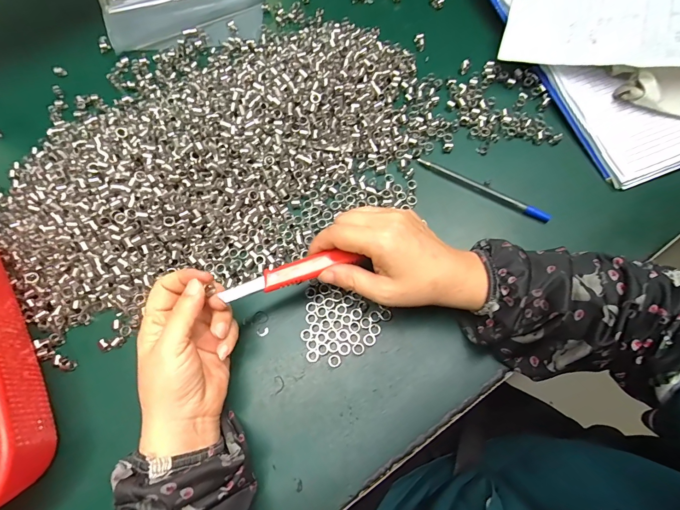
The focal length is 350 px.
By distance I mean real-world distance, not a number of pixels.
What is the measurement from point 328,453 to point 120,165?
0.330m

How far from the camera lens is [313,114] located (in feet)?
1.188

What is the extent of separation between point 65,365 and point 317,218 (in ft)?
0.886

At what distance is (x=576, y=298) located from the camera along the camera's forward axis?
0.255 metres

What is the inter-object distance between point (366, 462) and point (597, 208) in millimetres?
330

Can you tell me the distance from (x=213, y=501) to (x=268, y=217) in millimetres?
238

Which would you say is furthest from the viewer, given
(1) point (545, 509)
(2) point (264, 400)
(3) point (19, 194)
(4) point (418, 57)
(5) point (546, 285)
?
(4) point (418, 57)

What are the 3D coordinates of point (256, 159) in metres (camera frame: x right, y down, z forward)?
(-0.085, -0.097, 0.354)

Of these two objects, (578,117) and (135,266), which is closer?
(135,266)

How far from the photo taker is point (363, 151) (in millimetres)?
376

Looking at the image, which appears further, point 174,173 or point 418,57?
point 418,57

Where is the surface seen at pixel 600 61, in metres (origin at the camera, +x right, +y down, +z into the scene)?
(0.306, -0.227, 0.408)

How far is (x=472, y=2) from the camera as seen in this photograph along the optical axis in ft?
1.449

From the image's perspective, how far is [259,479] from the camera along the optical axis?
0.284 meters

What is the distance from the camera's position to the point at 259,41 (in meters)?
0.443

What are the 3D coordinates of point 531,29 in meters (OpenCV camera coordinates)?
(0.240, -0.283, 0.437)

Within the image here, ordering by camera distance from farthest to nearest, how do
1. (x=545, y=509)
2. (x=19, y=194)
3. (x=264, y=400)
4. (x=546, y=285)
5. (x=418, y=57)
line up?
(x=418, y=57)
(x=19, y=194)
(x=264, y=400)
(x=546, y=285)
(x=545, y=509)

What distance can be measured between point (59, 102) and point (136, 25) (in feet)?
0.450

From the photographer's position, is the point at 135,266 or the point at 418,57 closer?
the point at 135,266

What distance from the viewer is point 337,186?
36.5cm

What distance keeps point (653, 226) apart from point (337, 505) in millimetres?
396

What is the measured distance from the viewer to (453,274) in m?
0.257

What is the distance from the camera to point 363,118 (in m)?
0.379
